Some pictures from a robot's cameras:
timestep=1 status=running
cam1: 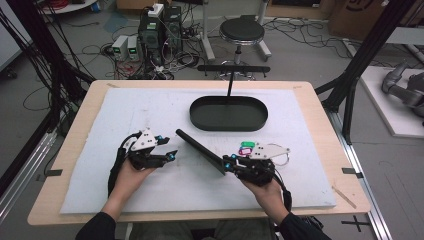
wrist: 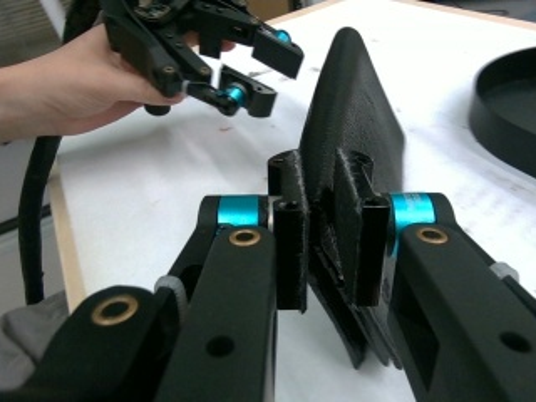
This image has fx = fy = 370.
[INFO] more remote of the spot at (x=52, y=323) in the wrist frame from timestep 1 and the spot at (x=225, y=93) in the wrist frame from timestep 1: the spot at (x=52, y=323) in the wrist frame from timestep 1
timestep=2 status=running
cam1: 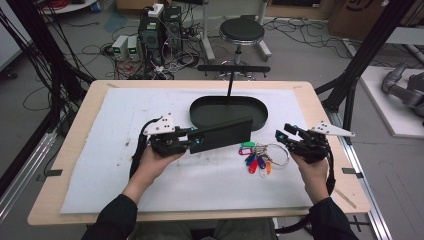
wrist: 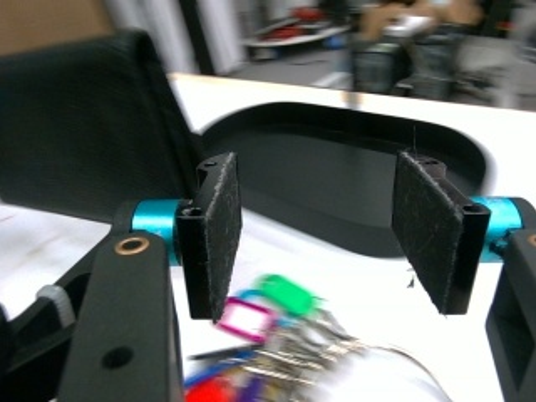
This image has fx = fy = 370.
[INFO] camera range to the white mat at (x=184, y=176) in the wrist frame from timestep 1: 12 inches
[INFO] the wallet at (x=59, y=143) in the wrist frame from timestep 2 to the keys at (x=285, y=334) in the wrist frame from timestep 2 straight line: 7 inches
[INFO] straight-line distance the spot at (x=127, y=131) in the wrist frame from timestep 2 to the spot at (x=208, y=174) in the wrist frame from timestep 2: 4 inches
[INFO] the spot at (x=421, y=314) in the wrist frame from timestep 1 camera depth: 3 inches
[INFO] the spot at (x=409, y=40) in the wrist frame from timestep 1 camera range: 17 inches
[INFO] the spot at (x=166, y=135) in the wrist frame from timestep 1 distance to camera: 14 inches
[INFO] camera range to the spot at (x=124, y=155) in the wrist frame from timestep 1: 13 inches
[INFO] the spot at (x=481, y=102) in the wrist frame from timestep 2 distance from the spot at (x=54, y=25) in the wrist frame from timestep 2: 81 inches
